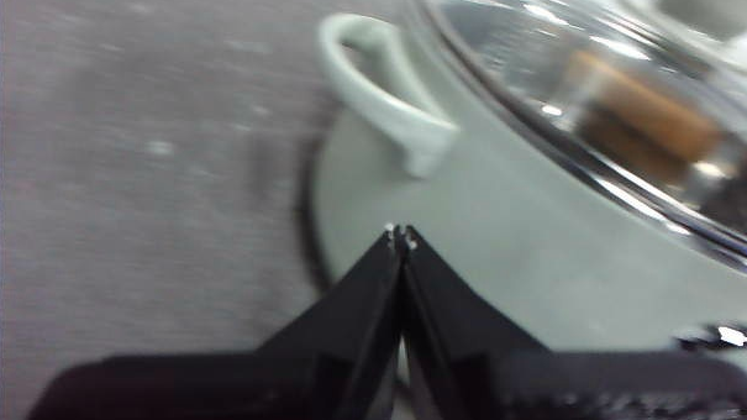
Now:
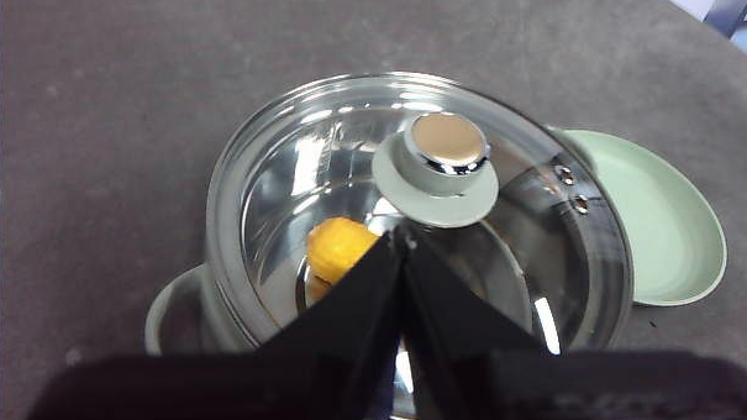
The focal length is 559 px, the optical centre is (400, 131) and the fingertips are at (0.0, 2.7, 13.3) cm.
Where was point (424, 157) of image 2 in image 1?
out of view
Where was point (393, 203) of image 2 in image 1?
[655, 23]
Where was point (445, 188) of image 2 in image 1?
[726, 10]
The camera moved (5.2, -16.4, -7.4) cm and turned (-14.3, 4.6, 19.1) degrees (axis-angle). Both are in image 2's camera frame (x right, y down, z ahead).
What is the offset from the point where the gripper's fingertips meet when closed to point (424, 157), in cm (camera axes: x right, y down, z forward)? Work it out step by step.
Match in image 1: out of view, so can't triangulate
Depth ≈ 27.7 cm
Right of the camera = (x − centre x) × depth ÷ focal length = (424 − 400) × 27.7 ÷ 559 = 1.2 cm
Down from the camera = (y − centre y) × depth ÷ focal length = (157 − 131) × 27.7 ÷ 559 = 1.3 cm
From the fingertips = (right, down, depth) − fingertips = (1.2, 1.3, 27.7) − (0.0, 2.7, 13.3) = (1.2, -1.4, 14.4) cm
If I closed now, would that point be between the fingertips? no
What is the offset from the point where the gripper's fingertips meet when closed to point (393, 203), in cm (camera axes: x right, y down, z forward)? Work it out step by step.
Match in image 1: (655, 23)
Lens distortion: small
Corrected for the turn = (655, 23) rotated by (14.3, -4.6, -19.1) degrees = (550, -203)
Shift in y = -203 − 203 = -406 px
Pixels from centre = -203 − 131 = -334 px
Depth = (focal length × move down − pixels from centre × move ahead) ÷ shift = (559 × (-16.4) − (-334) × (-7.4)) ÷ (-406) = (-9167.6 − 2471.6) ÷ (-406) = -11639.2 ÷ (-406) = 28.7 cm
Right of the camera = (x − centre x) × depth ÷ focal length = (393 − 400) × 28.7 ÷ 559 = -0.4 cm
Down from the camera = (y − centre y) × depth ÷ focal length = (203 − 131) × 28.7 ÷ 559 = 3.7 cm
From the fingertips = (right, down, depth) − fingertips = (-0.4, 3.7, 28.7) − (0.0, 2.7, 13.3) = (-0.4, 1.0, 15.4) cm
If I closed now, would that point be between the fingertips? no
